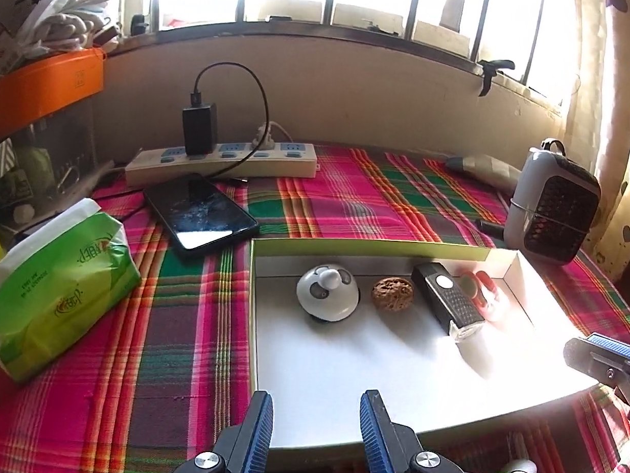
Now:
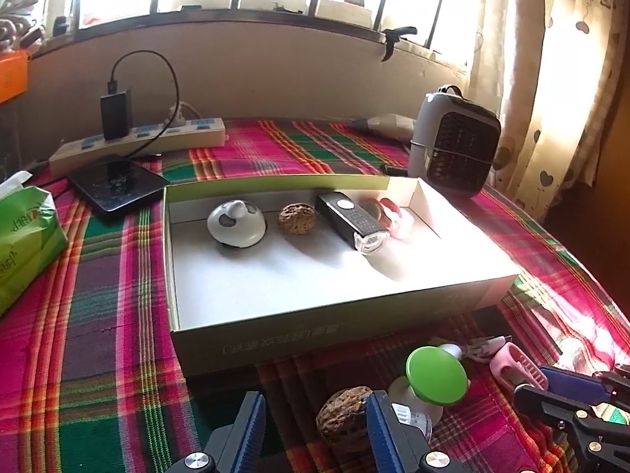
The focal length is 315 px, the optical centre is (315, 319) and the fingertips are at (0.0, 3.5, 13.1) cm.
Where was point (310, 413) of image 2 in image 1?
out of view
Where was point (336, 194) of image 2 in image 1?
[435, 266]
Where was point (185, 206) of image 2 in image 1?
[273, 261]
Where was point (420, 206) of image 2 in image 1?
[515, 282]
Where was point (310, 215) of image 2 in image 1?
[408, 294]
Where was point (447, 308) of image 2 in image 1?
[526, 415]
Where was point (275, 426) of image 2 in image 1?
out of view
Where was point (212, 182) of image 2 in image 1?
[304, 238]
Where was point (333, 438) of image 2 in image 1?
out of view
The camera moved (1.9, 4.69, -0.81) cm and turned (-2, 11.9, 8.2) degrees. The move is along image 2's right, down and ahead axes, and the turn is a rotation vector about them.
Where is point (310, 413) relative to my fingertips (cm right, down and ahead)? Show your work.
Same point in image 1: out of view, so can't triangulate
Estimated depth ~ 14.8 cm
Right of the camera = (x - centre x) * depth / focal length = (310 - 315) * 14.8 / 315 = -0.2 cm
Down from the camera = (y - centre y) * depth / focal length = (413 - 319) * 14.8 / 315 = 4.4 cm
From the fingertips = (right, down, depth) - fingertips = (-0.2, 4.4, 14.8) - (0.0, 3.5, 13.1) = (-0.2, 0.9, 1.7) cm
Between the fingers? maybe
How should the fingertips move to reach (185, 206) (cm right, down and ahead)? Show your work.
Same point in image 1: (273, 261)
Lens distortion: too large to triangulate
Estimated depth ~ 21.9 cm
Right of the camera ~ -10.1 cm
Down from the camera ~ -8.8 cm
From the fingertips = (right, down, depth) - fingertips = (-10.1, -8.8, 21.9) - (0.0, 3.5, 13.1) = (-10.1, -12.3, 8.8) cm
Between the fingers? no
